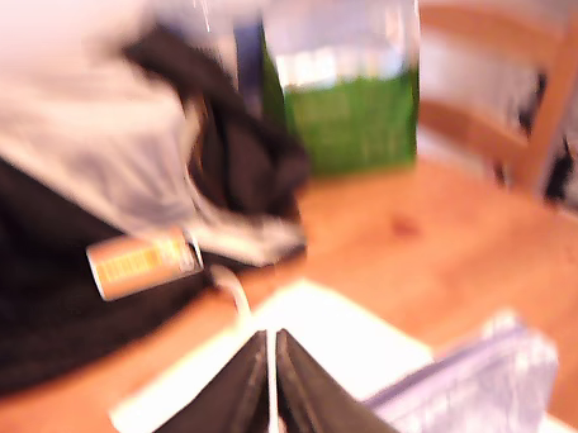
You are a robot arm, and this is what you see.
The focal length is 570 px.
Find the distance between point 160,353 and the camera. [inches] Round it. 18
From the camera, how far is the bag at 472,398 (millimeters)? 329
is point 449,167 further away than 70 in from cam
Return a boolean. False
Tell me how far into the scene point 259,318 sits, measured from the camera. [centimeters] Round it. 49
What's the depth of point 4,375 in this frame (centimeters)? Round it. 41
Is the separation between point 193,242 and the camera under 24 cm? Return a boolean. False
